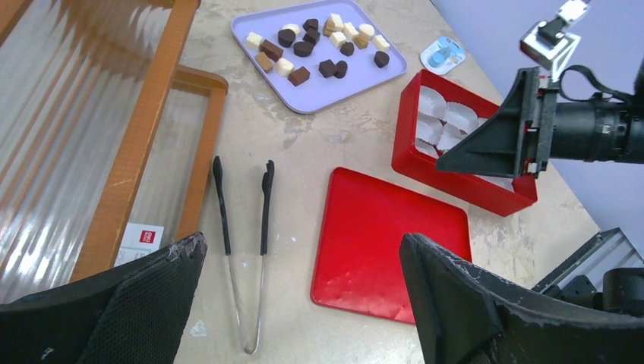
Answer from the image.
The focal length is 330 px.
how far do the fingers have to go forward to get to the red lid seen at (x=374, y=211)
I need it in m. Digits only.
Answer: 0.219
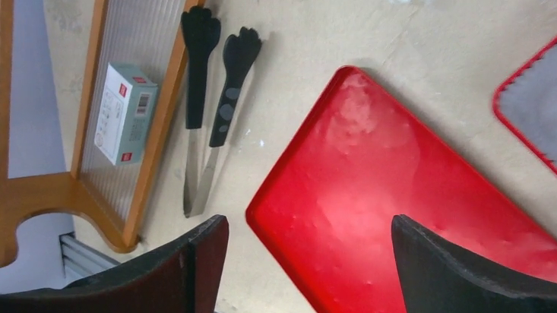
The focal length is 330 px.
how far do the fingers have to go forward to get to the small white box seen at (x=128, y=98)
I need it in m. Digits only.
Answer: 0.226
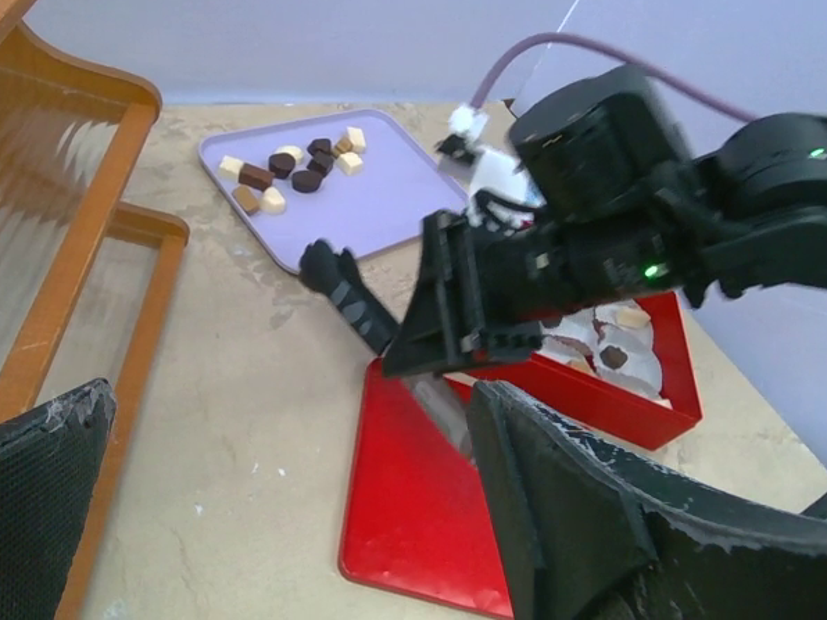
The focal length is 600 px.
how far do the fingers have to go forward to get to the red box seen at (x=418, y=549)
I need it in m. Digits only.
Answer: 0.084
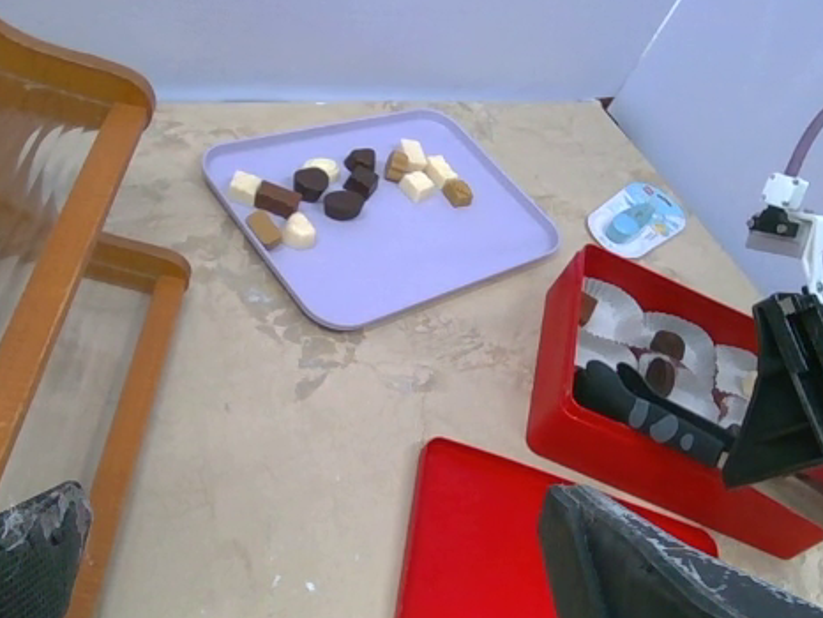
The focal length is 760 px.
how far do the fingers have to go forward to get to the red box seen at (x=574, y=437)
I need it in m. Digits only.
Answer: 0.263
